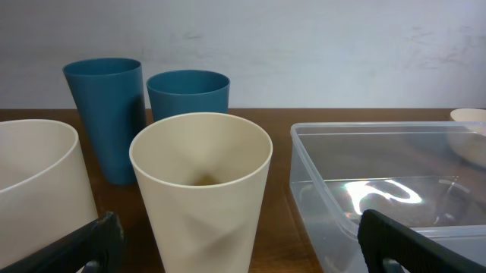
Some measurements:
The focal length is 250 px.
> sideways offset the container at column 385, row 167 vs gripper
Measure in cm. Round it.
Right: 22 centimetres.
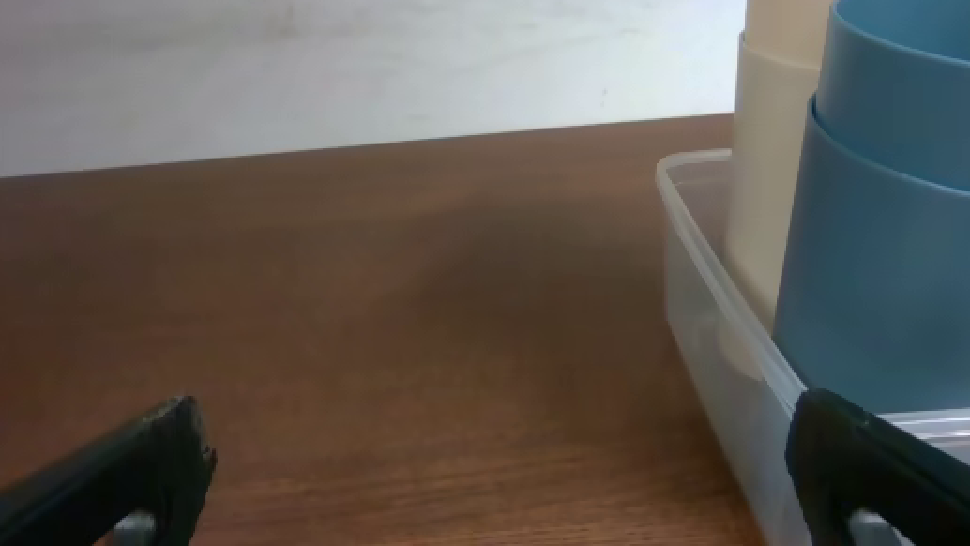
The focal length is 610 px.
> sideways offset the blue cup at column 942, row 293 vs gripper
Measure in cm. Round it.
Right: 12 centimetres.
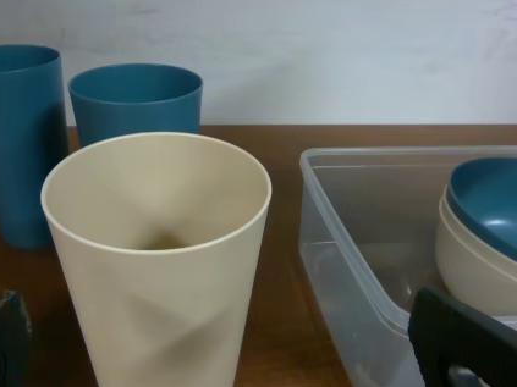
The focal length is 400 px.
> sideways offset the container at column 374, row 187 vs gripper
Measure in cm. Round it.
Right: 13 centimetres.
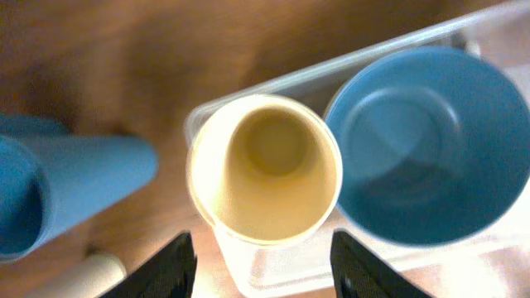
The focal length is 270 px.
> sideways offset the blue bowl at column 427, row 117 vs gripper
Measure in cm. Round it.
Right: 17 centimetres.
